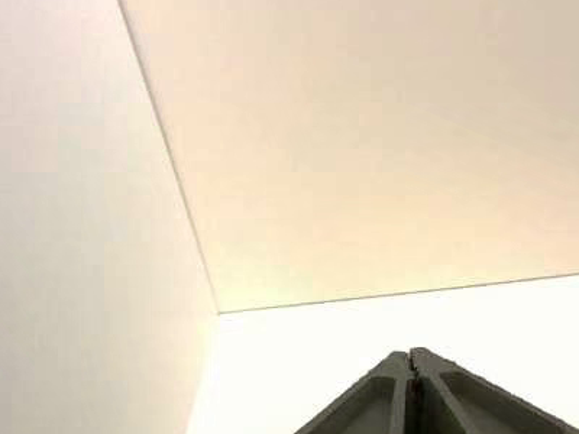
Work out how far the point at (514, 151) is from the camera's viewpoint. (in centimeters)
Roughly 60.0 cm from the viewpoint.

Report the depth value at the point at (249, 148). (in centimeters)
Estimated at 63.5 cm.

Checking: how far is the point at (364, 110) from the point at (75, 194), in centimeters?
roughly 27.2 cm

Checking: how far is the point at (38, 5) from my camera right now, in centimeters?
It's 45.0 cm away.

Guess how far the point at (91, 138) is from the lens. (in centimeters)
Approximately 50.0 cm.

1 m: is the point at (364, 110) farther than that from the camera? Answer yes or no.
no

